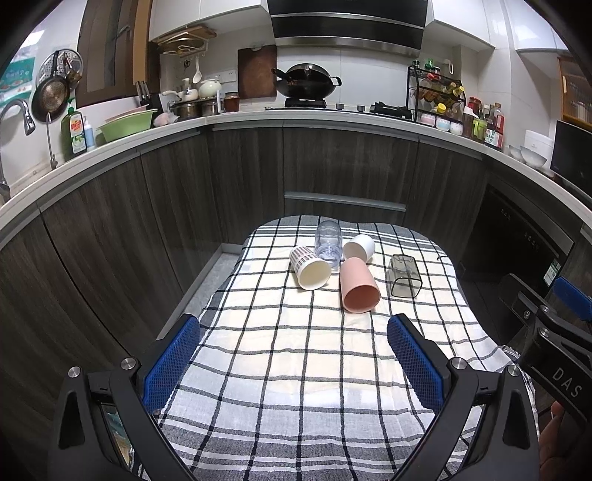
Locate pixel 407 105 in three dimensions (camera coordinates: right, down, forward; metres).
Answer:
(0.726, -0.930, 1.097)

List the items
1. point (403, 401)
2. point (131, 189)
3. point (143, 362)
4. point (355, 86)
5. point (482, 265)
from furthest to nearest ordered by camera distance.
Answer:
point (355, 86) → point (482, 265) → point (131, 189) → point (403, 401) → point (143, 362)

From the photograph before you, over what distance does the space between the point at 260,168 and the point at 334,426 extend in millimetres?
1015

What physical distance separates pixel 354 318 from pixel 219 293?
0.285 meters

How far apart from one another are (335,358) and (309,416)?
113 millimetres

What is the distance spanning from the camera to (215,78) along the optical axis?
45.09 inches

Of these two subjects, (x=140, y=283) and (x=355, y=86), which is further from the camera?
(x=355, y=86)

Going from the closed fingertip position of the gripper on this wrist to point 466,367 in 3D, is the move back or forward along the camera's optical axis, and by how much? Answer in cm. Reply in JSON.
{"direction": "back", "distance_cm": 7.1}

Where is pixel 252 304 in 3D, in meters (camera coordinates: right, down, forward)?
(-0.083, 0.108, 0.446)

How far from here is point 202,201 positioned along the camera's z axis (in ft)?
3.416

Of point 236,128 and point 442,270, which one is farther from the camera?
point 236,128

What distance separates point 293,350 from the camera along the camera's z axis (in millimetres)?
361

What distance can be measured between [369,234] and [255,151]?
25.51 inches

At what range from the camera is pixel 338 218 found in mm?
1087

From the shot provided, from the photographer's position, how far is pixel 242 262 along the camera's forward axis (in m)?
0.558

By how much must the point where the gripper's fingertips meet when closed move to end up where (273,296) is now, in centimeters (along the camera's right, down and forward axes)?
(-4.2, 5.9, 33.4)

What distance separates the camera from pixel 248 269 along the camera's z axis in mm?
537

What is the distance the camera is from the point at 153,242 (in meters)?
0.726

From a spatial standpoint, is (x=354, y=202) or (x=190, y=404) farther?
(x=354, y=202)

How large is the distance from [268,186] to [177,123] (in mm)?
526

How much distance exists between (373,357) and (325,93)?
3.870 feet

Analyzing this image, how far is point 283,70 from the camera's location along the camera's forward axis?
1.131m

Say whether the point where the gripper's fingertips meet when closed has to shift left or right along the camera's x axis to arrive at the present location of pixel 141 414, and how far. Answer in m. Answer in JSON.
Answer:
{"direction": "left", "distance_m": 0.044}

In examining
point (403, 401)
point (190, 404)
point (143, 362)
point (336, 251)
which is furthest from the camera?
point (336, 251)

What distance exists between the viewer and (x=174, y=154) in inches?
29.64

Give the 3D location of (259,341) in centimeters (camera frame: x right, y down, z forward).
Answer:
(-5.9, 15.8, 37.3)

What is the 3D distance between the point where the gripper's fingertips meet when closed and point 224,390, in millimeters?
241
